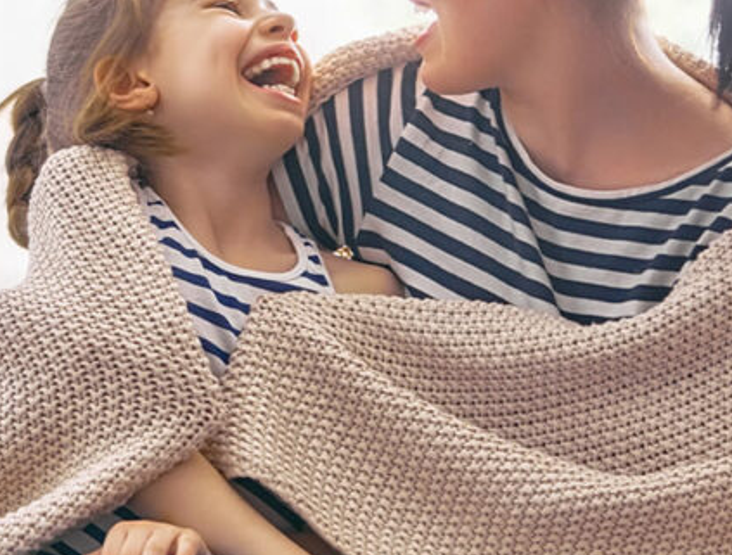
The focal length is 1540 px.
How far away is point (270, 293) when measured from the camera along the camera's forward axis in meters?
1.36

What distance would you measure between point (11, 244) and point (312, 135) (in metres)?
1.00

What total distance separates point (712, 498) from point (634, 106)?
361mm

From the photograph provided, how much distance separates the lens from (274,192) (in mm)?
1499

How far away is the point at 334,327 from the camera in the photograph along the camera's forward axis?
4.42ft

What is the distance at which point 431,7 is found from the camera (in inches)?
54.4

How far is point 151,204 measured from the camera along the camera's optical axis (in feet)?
4.61

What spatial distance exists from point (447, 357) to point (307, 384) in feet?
0.41

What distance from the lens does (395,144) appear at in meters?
1.47

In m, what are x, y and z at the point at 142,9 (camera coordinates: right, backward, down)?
(-0.21, -1.42, -0.25)

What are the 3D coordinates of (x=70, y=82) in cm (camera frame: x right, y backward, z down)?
(-28, -145, -19)

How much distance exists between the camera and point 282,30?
145 centimetres

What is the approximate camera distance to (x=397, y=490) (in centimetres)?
131

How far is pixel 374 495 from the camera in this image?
1.31 metres

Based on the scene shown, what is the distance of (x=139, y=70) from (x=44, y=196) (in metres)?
0.15

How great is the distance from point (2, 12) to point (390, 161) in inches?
38.3

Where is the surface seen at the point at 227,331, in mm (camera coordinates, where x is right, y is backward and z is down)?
(-121, -1345, 47)

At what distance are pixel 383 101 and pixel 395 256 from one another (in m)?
0.15
